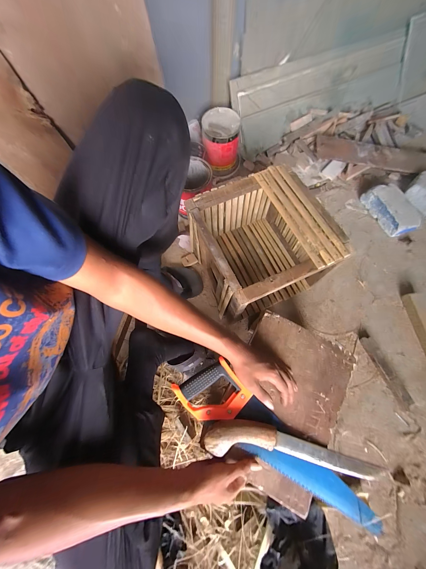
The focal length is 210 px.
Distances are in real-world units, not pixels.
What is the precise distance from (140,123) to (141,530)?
2.202 feet

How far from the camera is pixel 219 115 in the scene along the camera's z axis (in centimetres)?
80.9

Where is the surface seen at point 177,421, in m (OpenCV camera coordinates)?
(-0.104, 0.405, 0.614)

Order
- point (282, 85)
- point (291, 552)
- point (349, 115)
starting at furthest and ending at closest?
point (349, 115) → point (282, 85) → point (291, 552)

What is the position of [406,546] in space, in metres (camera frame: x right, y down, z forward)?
(0.486, 0.656, 0.521)

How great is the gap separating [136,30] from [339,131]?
0.89 meters

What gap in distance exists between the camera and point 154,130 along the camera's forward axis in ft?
0.87

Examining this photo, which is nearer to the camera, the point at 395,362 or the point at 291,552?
the point at 291,552

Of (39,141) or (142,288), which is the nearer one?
(142,288)

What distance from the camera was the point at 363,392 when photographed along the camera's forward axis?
0.63 meters

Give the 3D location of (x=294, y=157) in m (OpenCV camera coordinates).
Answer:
(0.364, -0.564, 0.924)

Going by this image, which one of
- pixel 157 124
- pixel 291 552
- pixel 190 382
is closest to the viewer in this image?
pixel 157 124

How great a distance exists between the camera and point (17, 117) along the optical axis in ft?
1.84

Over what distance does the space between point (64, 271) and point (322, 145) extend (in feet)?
3.54

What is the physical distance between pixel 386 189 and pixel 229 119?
671mm

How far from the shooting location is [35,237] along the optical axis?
20.7 cm

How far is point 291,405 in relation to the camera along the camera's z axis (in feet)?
1.43

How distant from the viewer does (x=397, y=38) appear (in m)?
0.92

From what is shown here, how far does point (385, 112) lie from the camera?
1023 millimetres

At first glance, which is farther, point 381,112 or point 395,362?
point 381,112

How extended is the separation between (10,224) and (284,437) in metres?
0.52

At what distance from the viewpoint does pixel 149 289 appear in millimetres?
321

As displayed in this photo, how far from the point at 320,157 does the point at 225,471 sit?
1.14 meters
